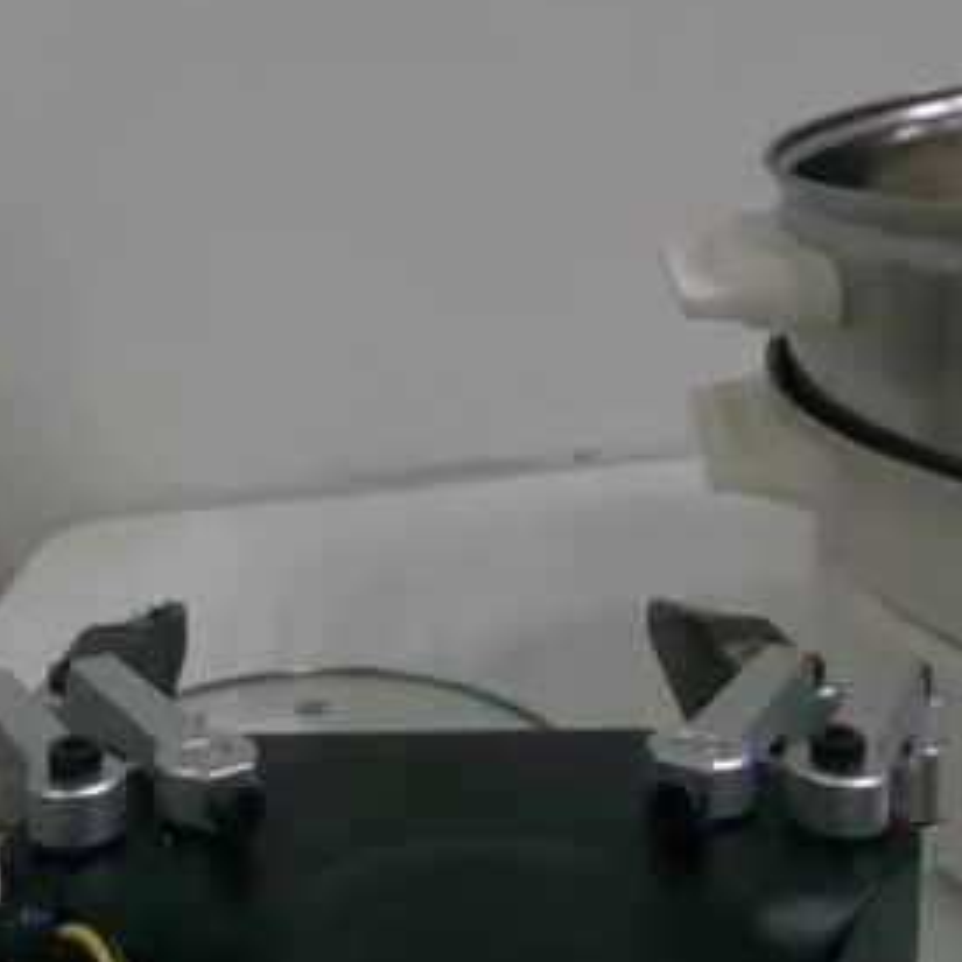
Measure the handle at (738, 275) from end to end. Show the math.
Actual size ~ 4.3 cm
Opposite edges: (676, 282), (829, 265)
Apparent size = sqrt((829 - 676)**2 + (282 - 265)**2) = 154 px
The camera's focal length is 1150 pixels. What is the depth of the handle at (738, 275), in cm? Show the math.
Distance = focal length * actual size / apparent size = 1150 * 4.3 / 154 = 32.1 cm
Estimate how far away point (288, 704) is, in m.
0.499
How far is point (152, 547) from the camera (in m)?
0.689
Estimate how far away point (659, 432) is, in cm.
69.9
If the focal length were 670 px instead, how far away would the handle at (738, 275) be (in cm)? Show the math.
Distance = focal length * actual size / apparent size = 670 * 4.3 / 154 = 18.7 cm
